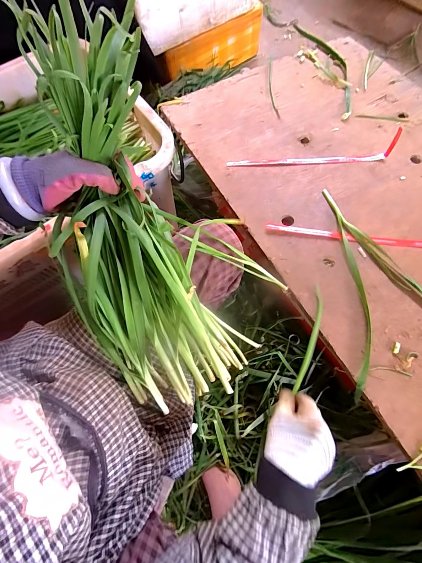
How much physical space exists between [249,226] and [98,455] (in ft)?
1.225

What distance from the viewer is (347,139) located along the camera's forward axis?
20.15 inches

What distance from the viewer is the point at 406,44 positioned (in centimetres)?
113.1

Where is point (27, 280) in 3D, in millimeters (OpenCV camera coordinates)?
(-402, -2, 577)

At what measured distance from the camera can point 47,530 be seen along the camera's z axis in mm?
188

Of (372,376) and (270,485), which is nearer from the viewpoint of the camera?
(270,485)

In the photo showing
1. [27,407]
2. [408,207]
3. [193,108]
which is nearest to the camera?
[27,407]

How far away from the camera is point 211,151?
1.670ft

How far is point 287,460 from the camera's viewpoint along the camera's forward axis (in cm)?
28.9

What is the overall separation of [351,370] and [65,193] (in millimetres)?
439

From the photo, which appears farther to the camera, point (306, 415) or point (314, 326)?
point (314, 326)

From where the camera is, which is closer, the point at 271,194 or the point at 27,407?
the point at 27,407

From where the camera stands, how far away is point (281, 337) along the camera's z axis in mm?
628

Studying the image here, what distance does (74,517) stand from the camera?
212 millimetres

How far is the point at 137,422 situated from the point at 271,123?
57.5 cm

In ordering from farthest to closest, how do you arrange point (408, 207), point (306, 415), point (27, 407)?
point (408, 207) → point (306, 415) → point (27, 407)

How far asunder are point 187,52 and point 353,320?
1.095m

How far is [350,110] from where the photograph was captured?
1.758 feet

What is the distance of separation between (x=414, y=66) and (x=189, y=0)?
0.961 meters

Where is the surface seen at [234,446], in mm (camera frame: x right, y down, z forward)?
(51, 352, 562)

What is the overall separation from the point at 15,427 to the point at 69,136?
288 mm

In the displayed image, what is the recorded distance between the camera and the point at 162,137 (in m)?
0.538

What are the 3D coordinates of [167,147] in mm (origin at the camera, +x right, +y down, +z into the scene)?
(-87, -269, 528)
